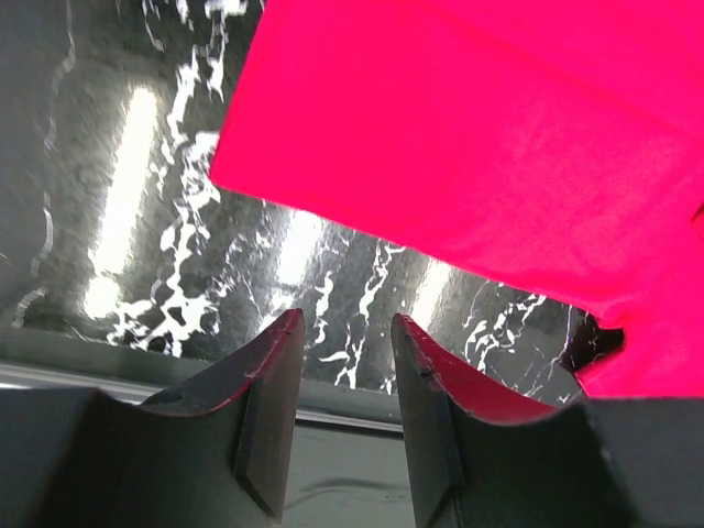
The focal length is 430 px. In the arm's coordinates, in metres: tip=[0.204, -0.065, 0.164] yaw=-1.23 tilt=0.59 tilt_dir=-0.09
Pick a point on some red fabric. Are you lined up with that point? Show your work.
Red fabric: pixel (514, 140)
Spot straight below the gripper: (287, 222)
Gap right in the picture ≈ 0.166 m
Gap up in the picture ≈ 0.056 m
Picture right, in the arm's axes = (cos(yaw), sin(yaw)) = (cos(-1.23), sin(-1.23)) = (0.334, -0.942)
Picture up, in the arm's axes = (-sin(yaw), cos(yaw)) = (0.942, 0.334)
Move = gap right · picture right + gap up · picture up = 0.166 · (0.334, -0.942) + 0.056 · (0.942, 0.334) = (0.108, -0.138) m
Target = tip + move = (0.204, -0.065) + (0.108, -0.138) = (0.312, -0.203) m
Distance to move = √(0.108² + (-0.138)²) = 0.175 m
Lined up (within 0.02 m)? 0.175 ≥ 0.02, so no
